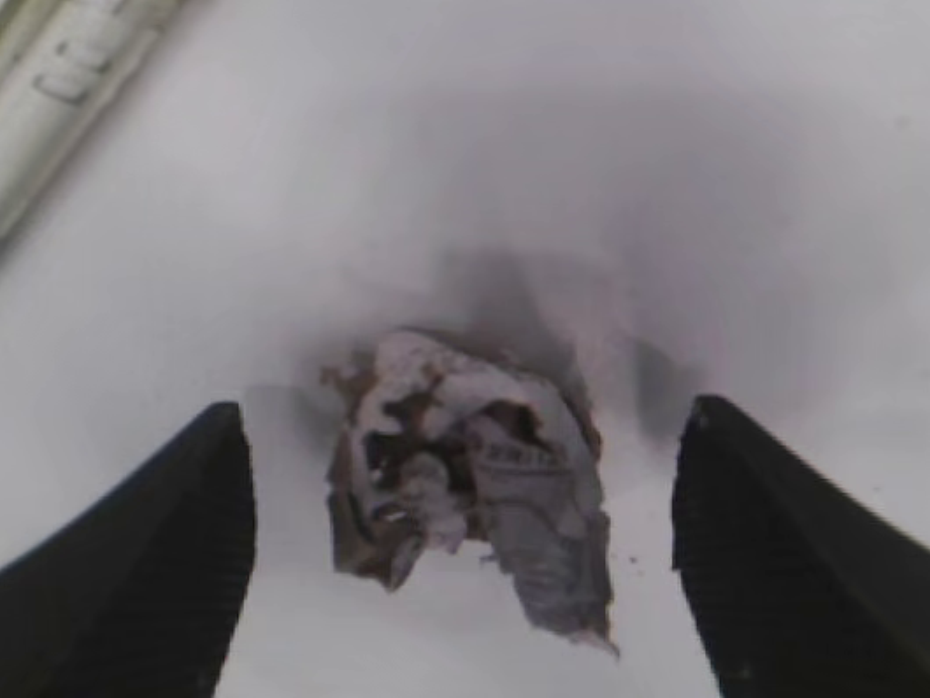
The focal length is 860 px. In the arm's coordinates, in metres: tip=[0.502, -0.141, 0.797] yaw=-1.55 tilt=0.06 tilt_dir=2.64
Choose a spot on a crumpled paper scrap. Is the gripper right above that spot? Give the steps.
Crumpled paper scrap: pixel (464, 495)
Spot straight below the gripper: (458, 424)
Offset right in the image ≈ 0.001 m
Offset up in the image ≈ 0.000 m
Image right, in the arm's axes = (cos(yaw), sin(yaw)) = (cos(-1.55), sin(-1.55)) = (0.021, -1.000)
Image up, in the arm's axes = (-sin(yaw), cos(yaw)) = (1.000, 0.021)
Move = offset right * image right + offset up * image up = 0.001 * (0.021, -1.000) + 0.000 * (1.000, 0.021) = (0.000, -0.001) m
Target = tip + move = (0.502, -0.141) + (0.000, -0.001) = (0.502, -0.142) m
Length of the move = sqrt(0.000^2 + (-0.001)^2) = 0.001 m
Lined up (within 0.02 m)? 0.001 < 0.02, so yes
